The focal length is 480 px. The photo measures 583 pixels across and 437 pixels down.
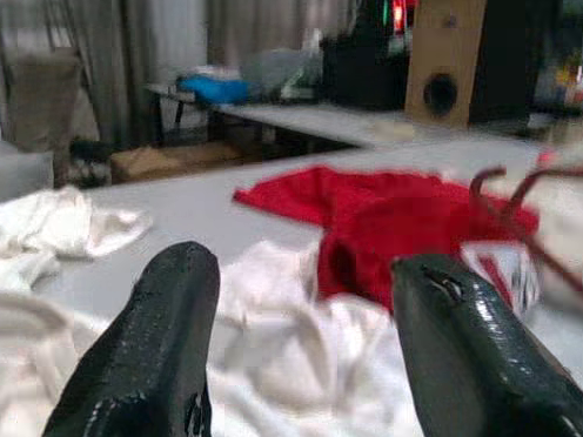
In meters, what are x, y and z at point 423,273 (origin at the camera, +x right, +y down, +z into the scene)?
(0.023, 0.010, 0.084)

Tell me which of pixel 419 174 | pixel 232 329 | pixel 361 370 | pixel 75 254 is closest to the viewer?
pixel 361 370

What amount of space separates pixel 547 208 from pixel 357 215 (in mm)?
211

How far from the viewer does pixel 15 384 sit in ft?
0.54

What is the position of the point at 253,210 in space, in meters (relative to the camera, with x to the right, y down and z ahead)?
(-0.052, -0.009, 0.646)

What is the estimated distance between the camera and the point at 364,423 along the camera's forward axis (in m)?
0.24

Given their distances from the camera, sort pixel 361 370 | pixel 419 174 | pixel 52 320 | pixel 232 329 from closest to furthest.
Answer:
pixel 52 320 → pixel 361 370 → pixel 232 329 → pixel 419 174

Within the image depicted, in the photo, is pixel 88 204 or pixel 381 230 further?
pixel 88 204

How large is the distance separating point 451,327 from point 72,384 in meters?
0.05

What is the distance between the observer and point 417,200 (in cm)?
43.0

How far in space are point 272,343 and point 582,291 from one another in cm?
28.3

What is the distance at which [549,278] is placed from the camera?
42.9cm

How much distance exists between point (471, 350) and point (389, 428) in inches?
7.84

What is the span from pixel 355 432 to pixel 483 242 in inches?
8.35

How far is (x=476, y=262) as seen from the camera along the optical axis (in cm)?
38.0

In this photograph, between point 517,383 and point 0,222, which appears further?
point 0,222

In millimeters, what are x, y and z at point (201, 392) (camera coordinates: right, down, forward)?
(-16, 31, 83)

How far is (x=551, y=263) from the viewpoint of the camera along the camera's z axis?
0.43 m

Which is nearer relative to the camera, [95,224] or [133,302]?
[133,302]

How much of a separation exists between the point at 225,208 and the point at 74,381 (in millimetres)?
597

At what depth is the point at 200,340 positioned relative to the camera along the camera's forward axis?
0.08 metres

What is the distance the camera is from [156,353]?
2.46 inches

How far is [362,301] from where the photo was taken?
1.240 feet
